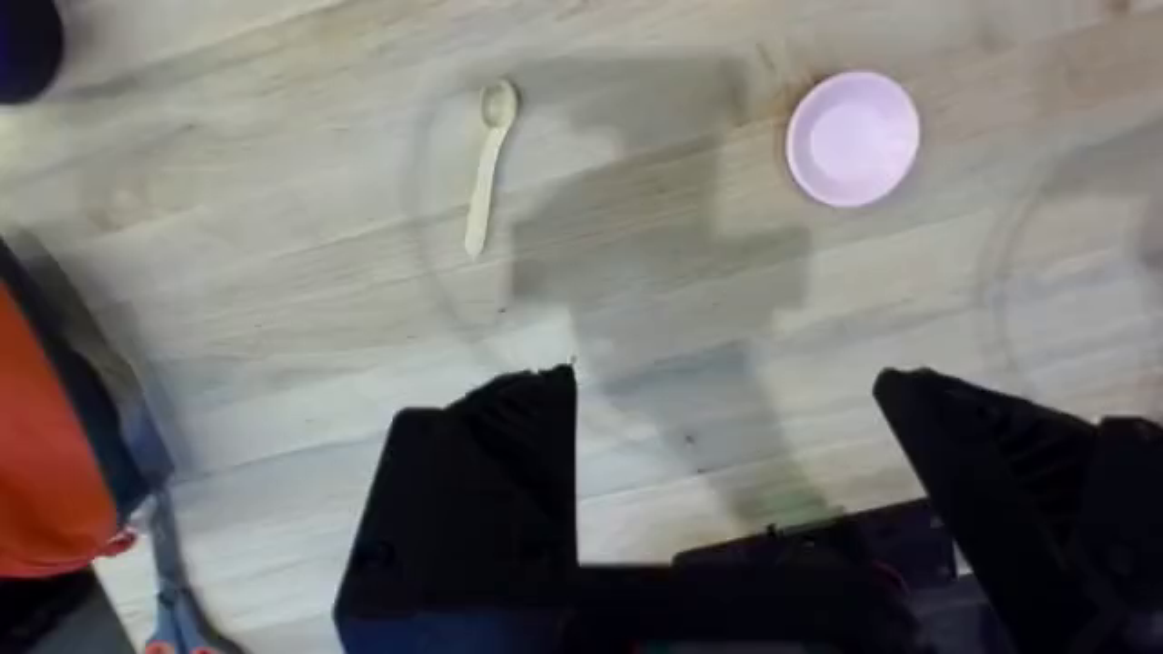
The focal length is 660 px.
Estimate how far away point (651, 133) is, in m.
0.420
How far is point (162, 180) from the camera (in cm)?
44.0
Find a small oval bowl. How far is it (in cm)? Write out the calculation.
Pixel: (854, 140)
Edges: (853, 71), (853, 206)
Size in pixels = 206 - 71 = 135 px
Actual size ≈ 8.0 cm
Depth = focal length × actual size / size in pixels = 660 × 8.0 / 135 = 39.1 cm
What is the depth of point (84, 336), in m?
0.464
